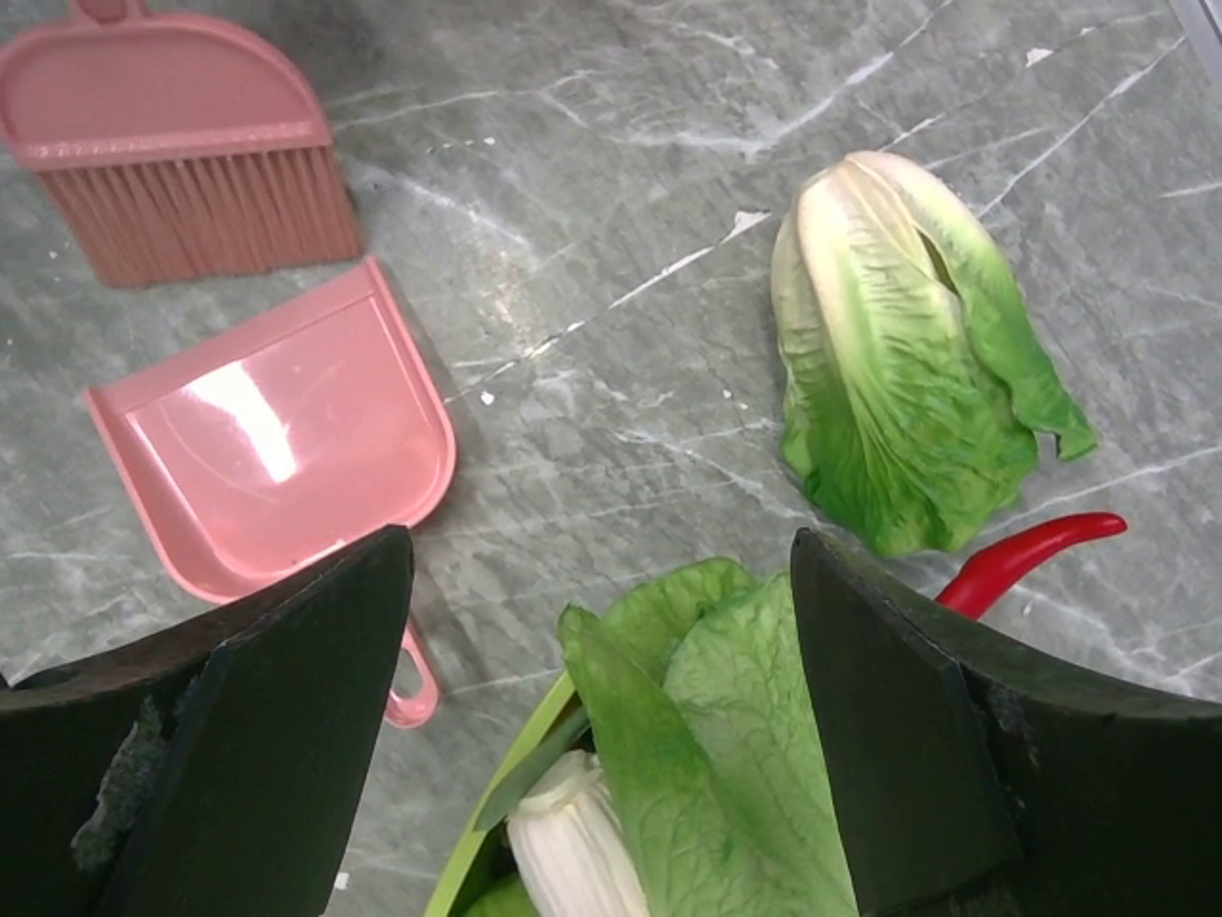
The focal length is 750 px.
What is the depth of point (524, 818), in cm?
27.2
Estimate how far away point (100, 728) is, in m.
0.06
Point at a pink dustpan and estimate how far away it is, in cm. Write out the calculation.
Position in the image: (294, 434)
Edges: (138, 510), (428, 375)
Size in pixels = √((428 - 138)² + (510 - 375)²) = 320 px
Physical size ≈ 14.1 cm
Distance from the camera = focal length × physical size / size in pixels = 750 × 14.1 / 320 = 33.0 cm
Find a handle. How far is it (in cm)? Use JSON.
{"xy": [413, 711], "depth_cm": 32.6}
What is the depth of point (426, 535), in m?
0.37
